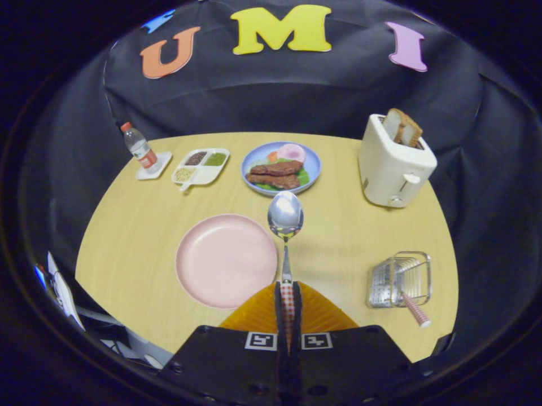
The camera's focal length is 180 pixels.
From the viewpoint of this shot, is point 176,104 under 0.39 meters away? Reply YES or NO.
NO
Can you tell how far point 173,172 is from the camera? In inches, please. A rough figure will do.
19 inches
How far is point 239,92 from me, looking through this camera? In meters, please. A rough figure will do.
0.57 meters
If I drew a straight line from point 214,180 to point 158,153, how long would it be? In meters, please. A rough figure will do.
0.38 meters
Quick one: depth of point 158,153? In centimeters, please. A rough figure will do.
62 centimeters
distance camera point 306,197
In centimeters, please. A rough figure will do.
42 centimeters
